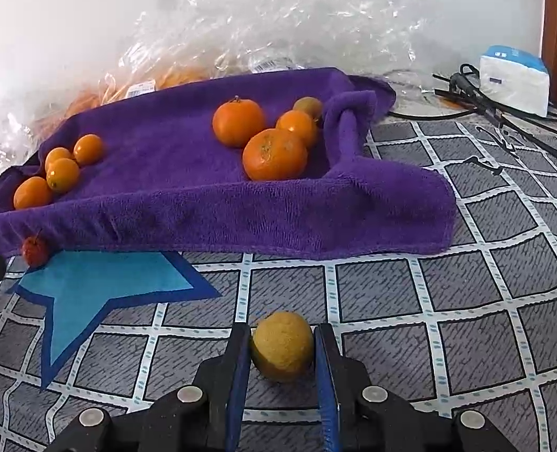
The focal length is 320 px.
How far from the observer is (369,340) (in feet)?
0.414

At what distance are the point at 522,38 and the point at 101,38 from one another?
69.3 cm

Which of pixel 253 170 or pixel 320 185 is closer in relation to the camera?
pixel 320 185

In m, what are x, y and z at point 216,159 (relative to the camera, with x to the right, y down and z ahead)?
(-0.048, -0.052, 0.245)

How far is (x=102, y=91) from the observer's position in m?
0.401

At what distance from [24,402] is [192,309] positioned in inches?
4.46

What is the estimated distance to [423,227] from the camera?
15.3 centimetres

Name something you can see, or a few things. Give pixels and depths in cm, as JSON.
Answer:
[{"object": "tissue pack", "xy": [515, 85], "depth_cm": 27.0}, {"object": "purple towel", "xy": [192, 214], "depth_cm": 16.7}, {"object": "yellow fruit", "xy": [282, 345], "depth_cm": 10.3}, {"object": "blue star", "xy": [102, 287], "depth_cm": 17.1}, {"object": "small red fruit", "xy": [35, 250], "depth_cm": 18.4}]

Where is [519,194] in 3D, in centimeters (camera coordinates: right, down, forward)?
(15.1, -2.3, 16.1)

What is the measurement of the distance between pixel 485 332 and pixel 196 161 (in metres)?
0.228

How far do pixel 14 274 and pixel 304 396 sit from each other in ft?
0.768

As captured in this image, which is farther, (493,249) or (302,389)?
(493,249)

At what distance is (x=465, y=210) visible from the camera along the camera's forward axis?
0.564 ft

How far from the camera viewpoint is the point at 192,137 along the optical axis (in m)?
0.286

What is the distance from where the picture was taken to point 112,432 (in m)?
0.059

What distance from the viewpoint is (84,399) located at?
117 mm

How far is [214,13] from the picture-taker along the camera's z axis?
37.1 cm

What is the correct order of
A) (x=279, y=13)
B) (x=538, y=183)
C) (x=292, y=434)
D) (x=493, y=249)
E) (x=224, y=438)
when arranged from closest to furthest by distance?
(x=224, y=438), (x=292, y=434), (x=493, y=249), (x=538, y=183), (x=279, y=13)
